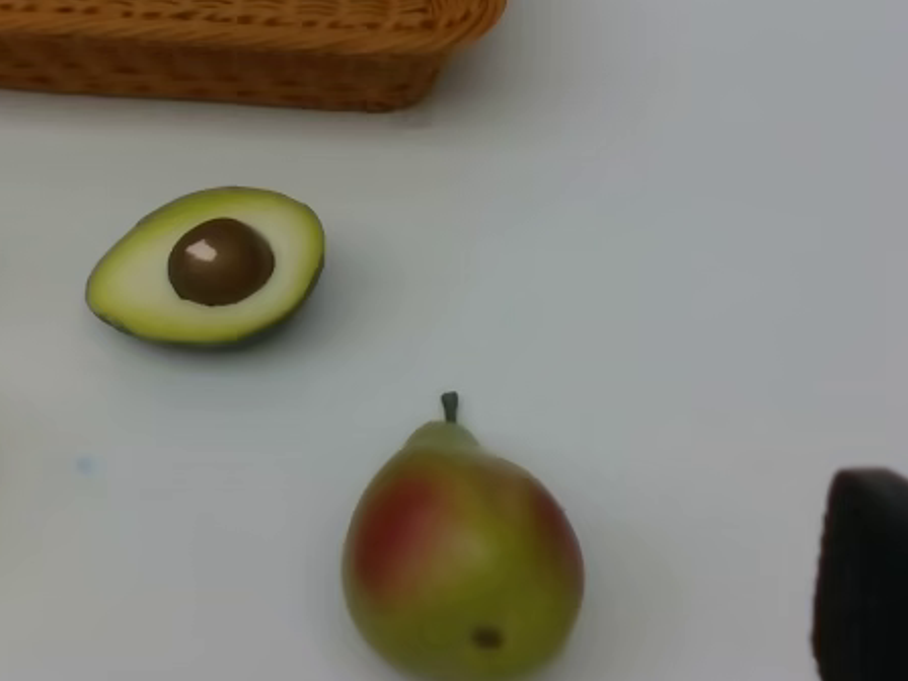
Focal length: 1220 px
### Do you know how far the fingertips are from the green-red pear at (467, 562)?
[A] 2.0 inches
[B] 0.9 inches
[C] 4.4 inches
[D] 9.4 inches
[D]

